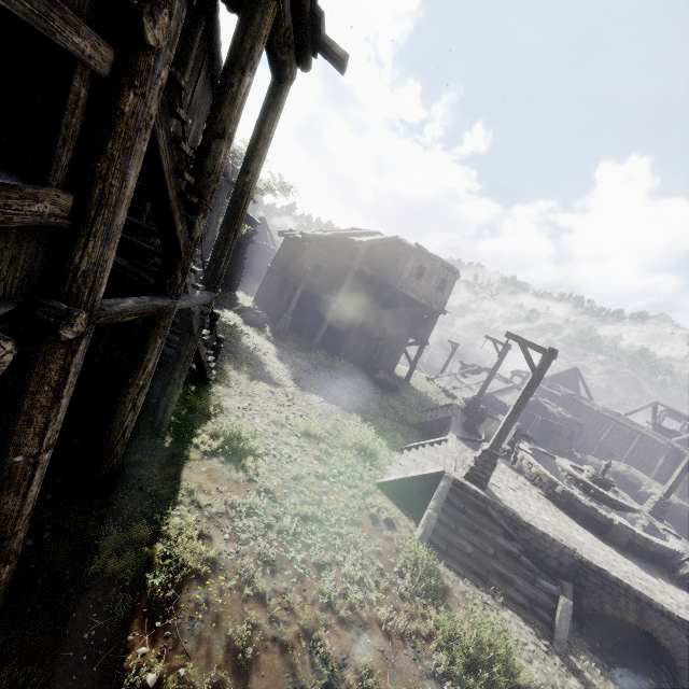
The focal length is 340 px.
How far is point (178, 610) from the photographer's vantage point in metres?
5.28

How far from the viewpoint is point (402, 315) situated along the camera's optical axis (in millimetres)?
26594

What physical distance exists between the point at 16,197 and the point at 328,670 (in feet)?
23.1

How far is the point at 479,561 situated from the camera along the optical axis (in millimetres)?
9195

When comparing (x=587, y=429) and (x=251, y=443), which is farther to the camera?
(x=587, y=429)

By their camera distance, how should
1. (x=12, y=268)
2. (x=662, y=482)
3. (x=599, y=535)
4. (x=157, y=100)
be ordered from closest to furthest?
(x=12, y=268) < (x=157, y=100) < (x=599, y=535) < (x=662, y=482)

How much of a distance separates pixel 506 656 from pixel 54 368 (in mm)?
8561

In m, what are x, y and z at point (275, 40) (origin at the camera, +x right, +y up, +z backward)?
(-1.17, 5.13, -5.81)

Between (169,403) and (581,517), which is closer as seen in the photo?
(169,403)

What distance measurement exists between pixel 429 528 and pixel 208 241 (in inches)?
464

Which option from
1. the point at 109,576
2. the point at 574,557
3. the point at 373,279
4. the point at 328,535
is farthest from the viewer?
the point at 373,279

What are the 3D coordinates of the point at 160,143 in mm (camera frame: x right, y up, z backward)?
(-2067, 2261, -3879)

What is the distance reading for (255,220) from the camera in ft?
92.9

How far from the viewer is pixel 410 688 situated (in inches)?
221

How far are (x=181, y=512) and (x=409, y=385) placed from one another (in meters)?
23.4

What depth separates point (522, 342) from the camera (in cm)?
1053

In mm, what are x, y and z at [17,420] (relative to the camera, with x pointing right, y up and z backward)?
(-3342, -776, -3523)

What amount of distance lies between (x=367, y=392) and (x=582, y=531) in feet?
39.6

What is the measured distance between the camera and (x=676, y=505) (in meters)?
24.3

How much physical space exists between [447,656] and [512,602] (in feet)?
11.4

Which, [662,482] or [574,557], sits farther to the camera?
[662,482]

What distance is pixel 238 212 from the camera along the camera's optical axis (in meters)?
7.66

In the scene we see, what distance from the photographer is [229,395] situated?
12.3m
